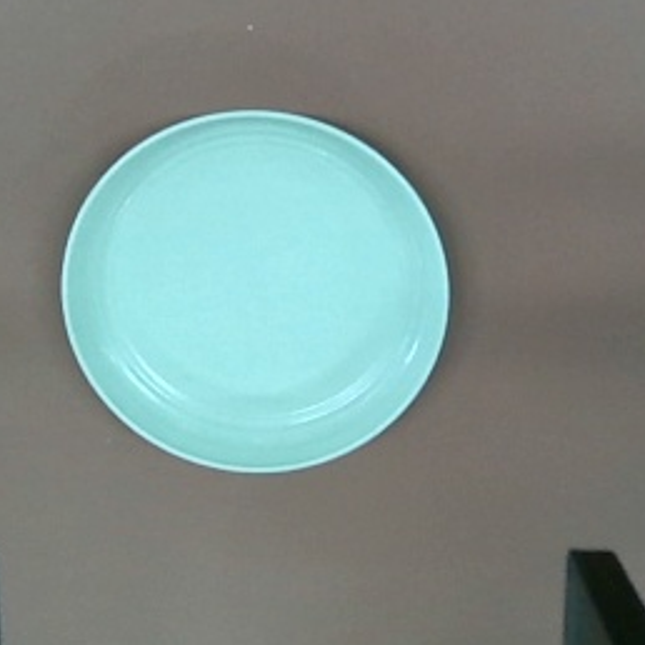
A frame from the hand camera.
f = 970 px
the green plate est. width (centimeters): 19.9
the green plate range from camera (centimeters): 51.8
